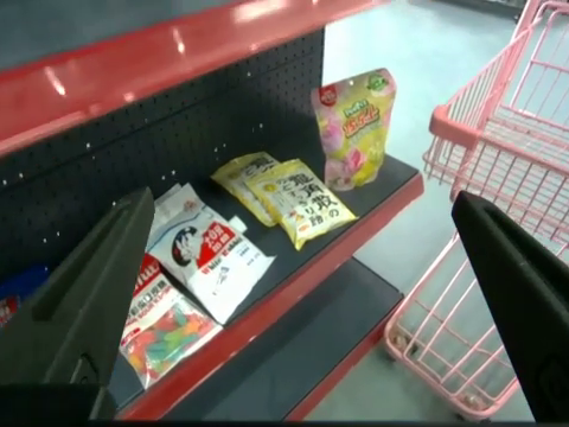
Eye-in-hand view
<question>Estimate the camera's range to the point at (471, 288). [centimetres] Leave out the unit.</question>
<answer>106.7</answer>
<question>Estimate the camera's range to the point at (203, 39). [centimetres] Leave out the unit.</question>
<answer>27.6</answer>
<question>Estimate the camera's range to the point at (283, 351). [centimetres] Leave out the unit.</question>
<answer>86.7</answer>
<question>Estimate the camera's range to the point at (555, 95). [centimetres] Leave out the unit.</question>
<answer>205.7</answer>
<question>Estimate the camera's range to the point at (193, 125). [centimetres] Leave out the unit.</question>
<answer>66.3</answer>
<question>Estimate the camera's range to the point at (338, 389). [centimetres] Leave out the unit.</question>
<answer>91.2</answer>
